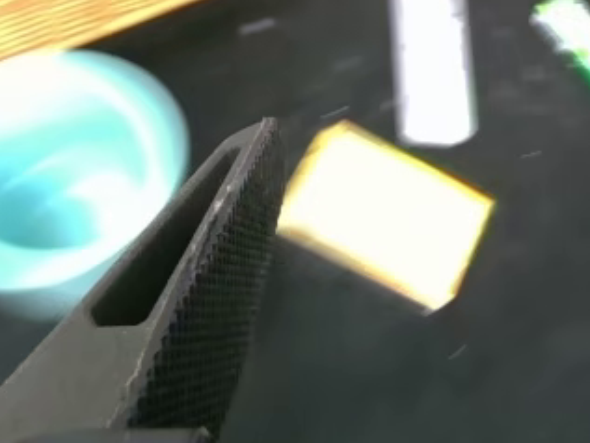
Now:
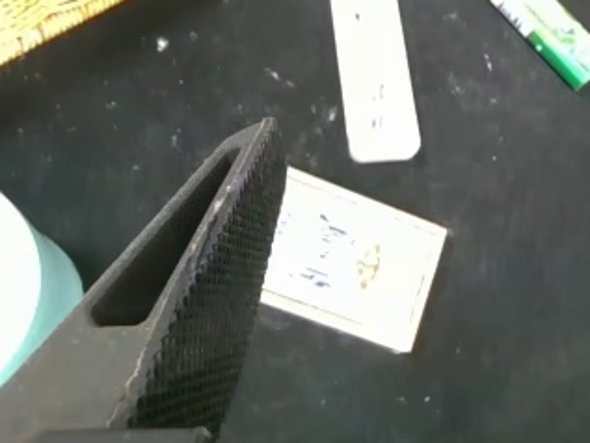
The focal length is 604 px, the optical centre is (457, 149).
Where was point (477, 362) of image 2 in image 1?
[503, 329]
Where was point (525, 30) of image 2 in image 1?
[566, 49]
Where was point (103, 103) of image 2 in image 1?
[204, 68]
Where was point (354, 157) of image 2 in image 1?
[410, 137]
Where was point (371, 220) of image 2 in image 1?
[421, 190]
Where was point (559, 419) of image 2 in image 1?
[574, 392]
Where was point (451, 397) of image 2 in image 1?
[478, 356]
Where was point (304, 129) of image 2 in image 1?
[368, 110]
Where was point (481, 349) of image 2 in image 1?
[507, 318]
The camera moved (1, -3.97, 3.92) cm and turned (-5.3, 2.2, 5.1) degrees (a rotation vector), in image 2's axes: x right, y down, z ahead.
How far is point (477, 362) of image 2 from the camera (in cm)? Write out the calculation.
Match in image 1: (503, 329)
Lens distortion: small
With the camera's turn undone = (503, 329) rotated by (5.3, -2.2, -5.1) degrees = (492, 266)
Shift in y = 266 - 362 = -96 px
Pixels from centre = 266 - 149 = 117 px
Depth = (focal length * move down - pixels from centre * move ahead) / shift = (604 * (-3.97) - 117 * 3.92) / (-96) = (-2397.88 - 458.64) / (-96) = -2856.52 / (-96) = 29.8 cm
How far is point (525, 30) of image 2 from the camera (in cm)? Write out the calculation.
Match in image 1: (566, 49)
Lens distortion: small
With the camera's turn undone = (566, 49) rotated by (5.3, -2.2, -5.1) degrees = (532, -17)
Shift in y = -17 - 30 = -47 px
Pixels from centre = -17 - 149 = -166 px
Depth = (focal length * move down - pixels from centre * move ahead) / shift = (604 * (-3.97) - (-166) * 3.92) / (-47) = (-2397.88 - (-650.72)) / (-47) = -1747.16 / (-47) = 37.2 cm
